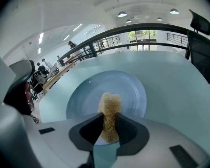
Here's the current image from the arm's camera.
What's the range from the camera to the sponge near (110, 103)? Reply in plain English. About 10.1cm from the camera.
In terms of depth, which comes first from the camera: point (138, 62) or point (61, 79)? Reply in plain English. Point (138, 62) is closer.
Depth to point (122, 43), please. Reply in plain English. Approximately 621.1cm.
